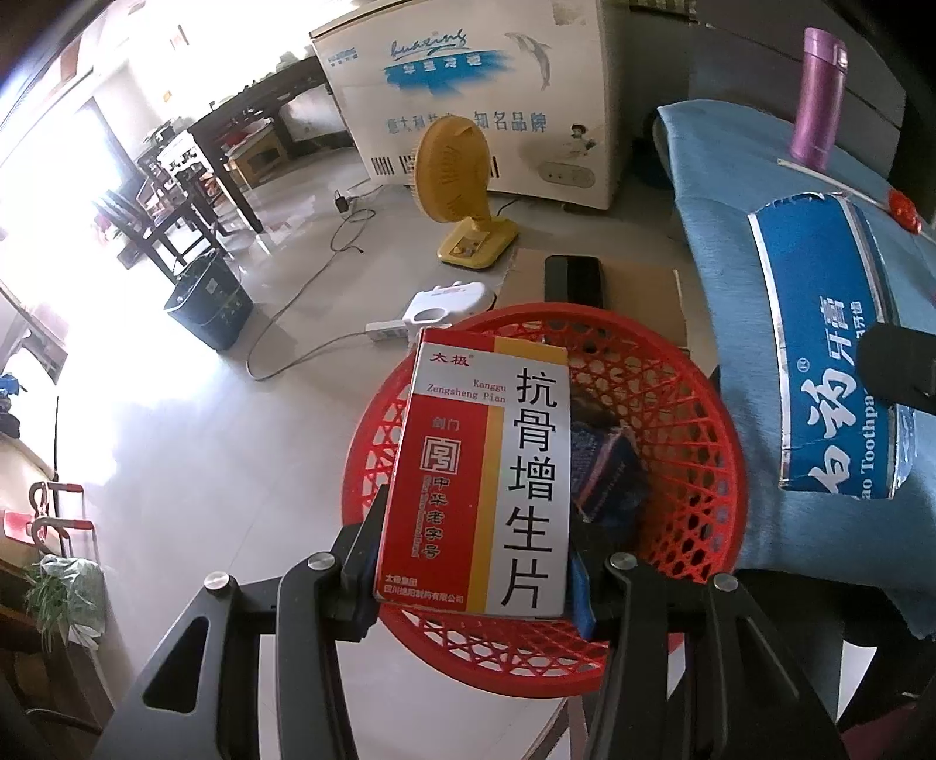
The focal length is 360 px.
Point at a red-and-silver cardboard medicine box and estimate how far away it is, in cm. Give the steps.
Position in the image: (480, 474)
Edges: (394, 465), (570, 485)
Size in the image = √((570 − 394)² + (485 − 465)²) = 177 px
Actual size ≈ 4.5 cm
Distance from the camera = focal length × actual size / size in the image = 360 × 4.5 / 177 = 9.2 cm
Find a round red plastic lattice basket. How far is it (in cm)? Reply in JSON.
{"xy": [695, 432], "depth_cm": 19.4}
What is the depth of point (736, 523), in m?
0.143
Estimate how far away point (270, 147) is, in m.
2.093
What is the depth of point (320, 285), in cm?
118.4
